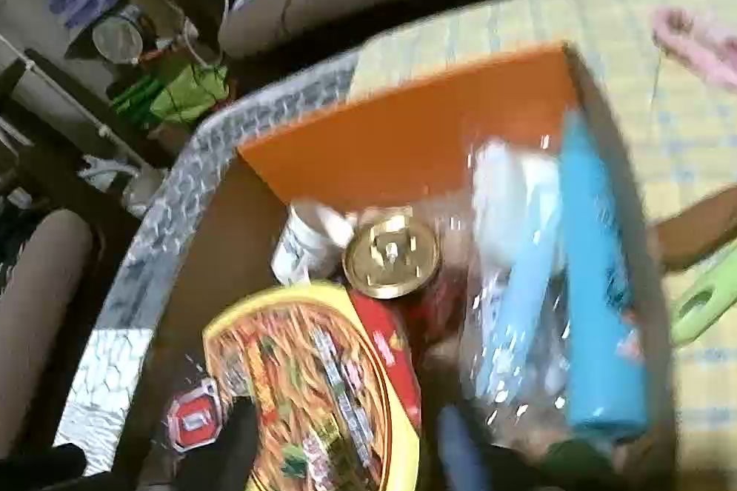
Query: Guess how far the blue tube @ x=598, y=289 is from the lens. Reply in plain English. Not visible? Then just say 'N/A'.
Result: About 161 millimeters.
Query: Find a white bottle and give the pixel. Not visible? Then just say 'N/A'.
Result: x=302, y=244
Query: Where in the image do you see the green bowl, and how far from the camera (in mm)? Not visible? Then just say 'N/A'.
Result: N/A
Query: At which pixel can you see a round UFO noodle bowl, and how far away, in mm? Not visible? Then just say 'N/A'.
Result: x=320, y=421, 166 millimeters
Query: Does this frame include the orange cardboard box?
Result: Yep.
